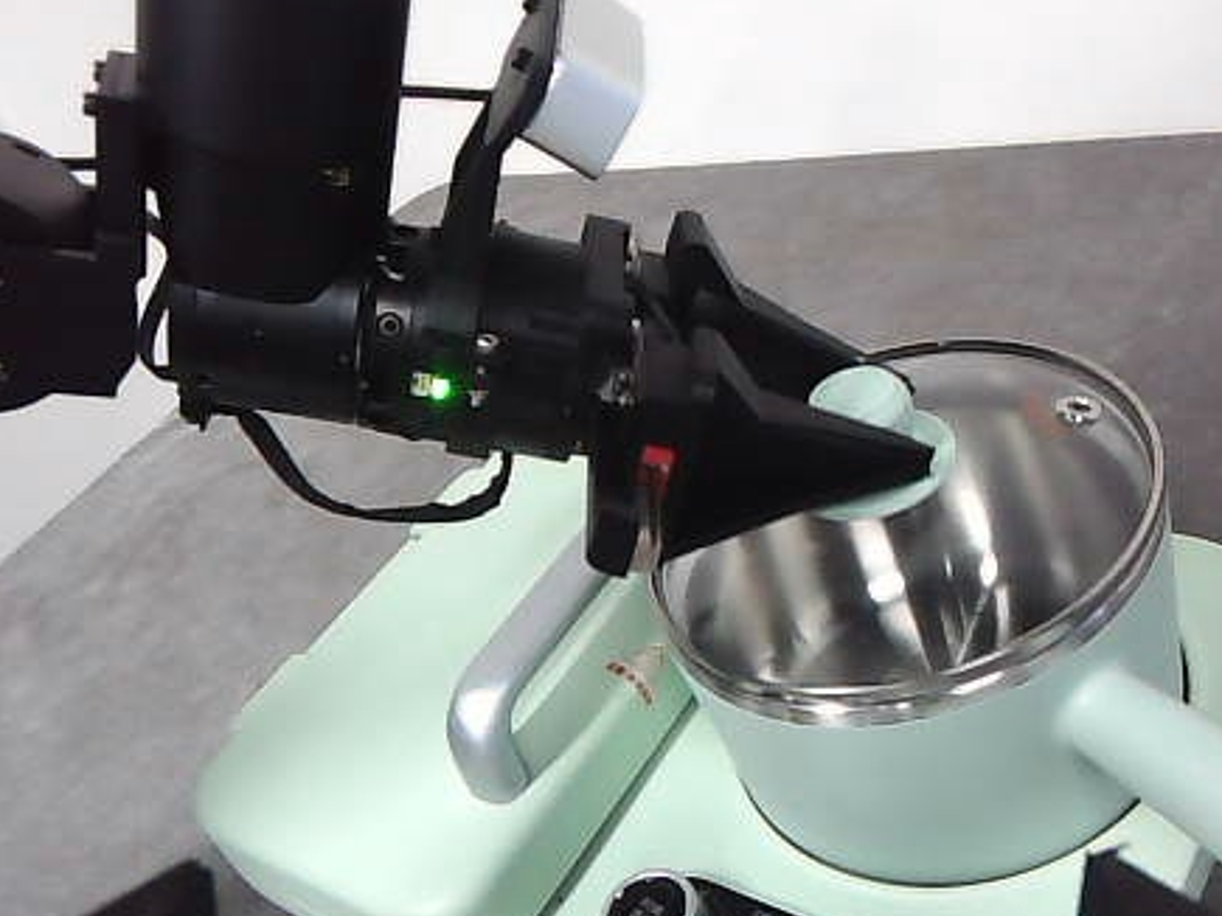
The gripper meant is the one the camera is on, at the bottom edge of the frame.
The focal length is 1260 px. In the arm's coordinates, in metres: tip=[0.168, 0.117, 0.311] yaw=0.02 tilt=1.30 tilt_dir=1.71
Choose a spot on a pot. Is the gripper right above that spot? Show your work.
Pot: pixel (950, 709)
Where the gripper would land: below the image
Error right in the image ~ 0.024 m
Error up in the image ~ 0.166 m
Image right, in the arm's axes = (cos(yaw), sin(yaw)) = (cos(0.02), sin(0.02)) = (1.000, 0.020)
Image up, in the arm's axes = (-sin(yaw), cos(yaw)) = (-0.020, 1.000)
Move = error right * image right + error up * image up = 0.024 * (1.000, 0.020) + 0.166 * (-0.020, 1.000) = (0.021, 0.166) m
New position = tip + move = (0.168, 0.117) + (0.021, 0.166) = (0.189, 0.283) m
Distance to move = sqrt(0.021**2 + 0.166**2) = 0.167 m
Lined up (within 0.02 m)? 0.167 >= 0.02, so no
